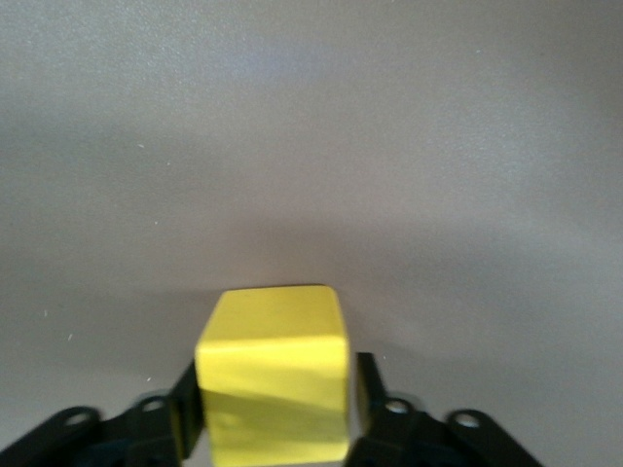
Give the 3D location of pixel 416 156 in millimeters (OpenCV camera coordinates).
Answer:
(43, -33, 157)

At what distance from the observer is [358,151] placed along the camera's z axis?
156 millimetres

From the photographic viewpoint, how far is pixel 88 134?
150mm

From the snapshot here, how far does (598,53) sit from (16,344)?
0.279m

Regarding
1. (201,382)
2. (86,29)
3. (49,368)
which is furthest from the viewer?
(49,368)

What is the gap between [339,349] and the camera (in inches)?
4.74

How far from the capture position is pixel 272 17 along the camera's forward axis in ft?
0.470

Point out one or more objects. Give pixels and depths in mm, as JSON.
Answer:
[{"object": "block", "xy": [274, 380], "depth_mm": 121}]

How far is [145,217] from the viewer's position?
159 millimetres

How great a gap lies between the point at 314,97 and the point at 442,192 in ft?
0.218

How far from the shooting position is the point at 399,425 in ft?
0.344

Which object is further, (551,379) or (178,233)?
(551,379)

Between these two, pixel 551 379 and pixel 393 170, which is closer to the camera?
pixel 393 170

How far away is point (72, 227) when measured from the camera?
15.8 centimetres

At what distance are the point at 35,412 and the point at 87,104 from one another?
0.146m

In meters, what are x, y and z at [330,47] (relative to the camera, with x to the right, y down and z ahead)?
(0.006, -0.073, 0.146)

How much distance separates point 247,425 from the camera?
0.124 meters

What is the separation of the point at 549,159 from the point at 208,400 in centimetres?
16.4
